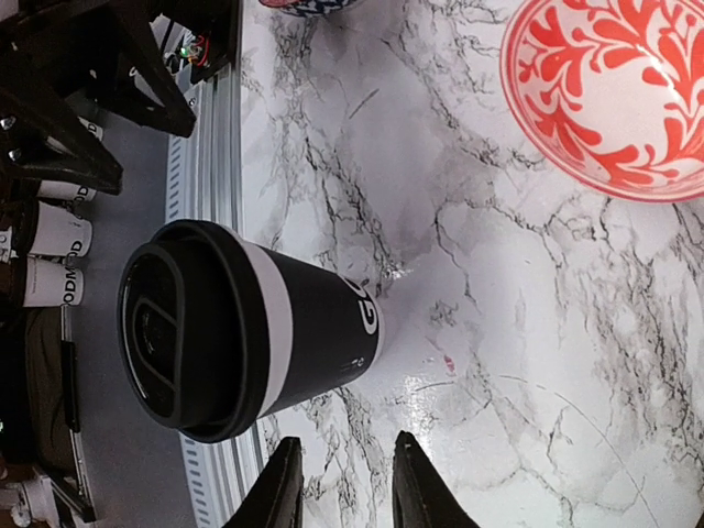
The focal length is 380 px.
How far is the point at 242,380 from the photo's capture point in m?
0.113

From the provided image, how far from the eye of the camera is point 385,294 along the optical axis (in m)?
0.219

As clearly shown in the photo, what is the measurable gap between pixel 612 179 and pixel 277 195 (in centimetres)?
22.1

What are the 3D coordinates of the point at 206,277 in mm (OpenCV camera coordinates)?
(-44, 5, 117)

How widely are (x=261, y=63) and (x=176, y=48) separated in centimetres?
22.6

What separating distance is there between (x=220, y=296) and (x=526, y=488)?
0.176 metres

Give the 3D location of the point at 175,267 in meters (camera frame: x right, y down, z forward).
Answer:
(-0.054, 0.002, 0.115)

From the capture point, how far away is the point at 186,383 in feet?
0.352

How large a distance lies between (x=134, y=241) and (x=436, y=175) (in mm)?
369

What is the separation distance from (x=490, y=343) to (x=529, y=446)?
0.192ft

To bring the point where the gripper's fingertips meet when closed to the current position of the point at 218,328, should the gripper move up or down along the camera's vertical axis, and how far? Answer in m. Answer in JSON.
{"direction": "up", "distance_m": 0.031}

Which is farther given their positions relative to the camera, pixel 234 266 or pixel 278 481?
pixel 234 266

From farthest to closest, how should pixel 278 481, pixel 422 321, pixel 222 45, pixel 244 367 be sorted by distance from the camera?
pixel 222 45 > pixel 422 321 > pixel 244 367 > pixel 278 481

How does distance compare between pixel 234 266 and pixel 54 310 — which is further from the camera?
pixel 54 310

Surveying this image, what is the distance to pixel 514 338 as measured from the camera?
0.175 meters

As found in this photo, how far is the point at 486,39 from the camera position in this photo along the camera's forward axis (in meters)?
0.199

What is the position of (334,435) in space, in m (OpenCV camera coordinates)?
(-0.005, 0.110, 0.225)

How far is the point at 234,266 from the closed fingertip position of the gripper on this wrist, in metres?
0.067

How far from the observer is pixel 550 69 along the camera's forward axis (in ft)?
0.492

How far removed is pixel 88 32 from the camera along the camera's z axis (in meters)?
0.130

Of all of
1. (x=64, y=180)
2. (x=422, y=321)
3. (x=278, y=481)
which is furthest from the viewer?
(x=422, y=321)

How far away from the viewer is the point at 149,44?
143 mm

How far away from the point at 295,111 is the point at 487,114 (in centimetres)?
15.2

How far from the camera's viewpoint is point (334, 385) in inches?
7.04

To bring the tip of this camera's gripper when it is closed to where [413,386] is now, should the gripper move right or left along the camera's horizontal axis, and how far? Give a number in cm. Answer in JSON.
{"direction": "right", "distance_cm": 3.8}

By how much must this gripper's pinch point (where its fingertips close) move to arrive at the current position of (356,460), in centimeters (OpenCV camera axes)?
(0.7, 7.1, 12.0)

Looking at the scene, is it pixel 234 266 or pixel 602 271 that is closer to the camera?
pixel 234 266
